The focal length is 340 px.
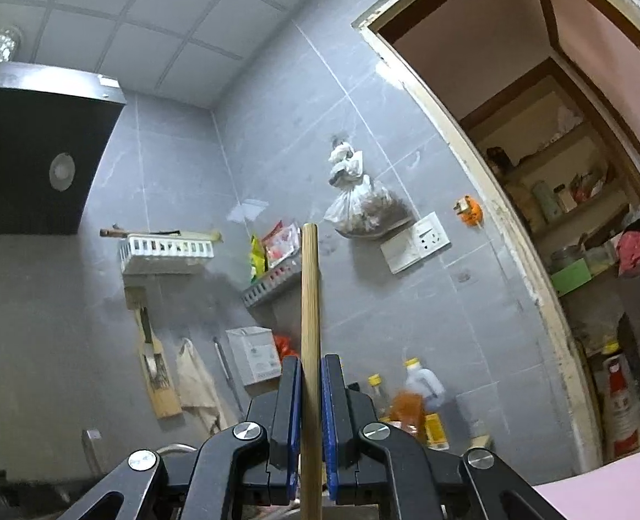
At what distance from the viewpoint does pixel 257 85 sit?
123.9 centimetres

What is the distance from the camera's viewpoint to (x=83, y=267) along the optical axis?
28.55 inches

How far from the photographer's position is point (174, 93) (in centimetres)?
128.5

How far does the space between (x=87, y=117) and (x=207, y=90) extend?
1021 mm

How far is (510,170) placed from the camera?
1.756 m

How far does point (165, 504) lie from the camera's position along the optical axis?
5.9 cm

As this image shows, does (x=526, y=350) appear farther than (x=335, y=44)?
No

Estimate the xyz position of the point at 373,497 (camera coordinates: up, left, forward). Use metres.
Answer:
(-0.059, -0.014, 0.068)

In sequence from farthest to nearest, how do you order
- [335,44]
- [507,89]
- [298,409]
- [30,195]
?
[507,89] → [335,44] → [30,195] → [298,409]

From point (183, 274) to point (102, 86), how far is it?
0.593 meters

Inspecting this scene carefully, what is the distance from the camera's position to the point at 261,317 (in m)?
1.080

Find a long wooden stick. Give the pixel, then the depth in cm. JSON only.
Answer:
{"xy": [311, 296], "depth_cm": 14.8}

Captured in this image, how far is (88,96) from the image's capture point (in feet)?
1.440

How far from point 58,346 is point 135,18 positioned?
113.7cm

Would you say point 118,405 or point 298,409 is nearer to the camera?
point 298,409

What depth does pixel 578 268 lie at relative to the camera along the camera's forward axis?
139.8 cm

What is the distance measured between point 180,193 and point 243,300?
43.7cm

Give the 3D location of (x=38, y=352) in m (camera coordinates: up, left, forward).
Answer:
(-0.201, 0.632, 0.545)
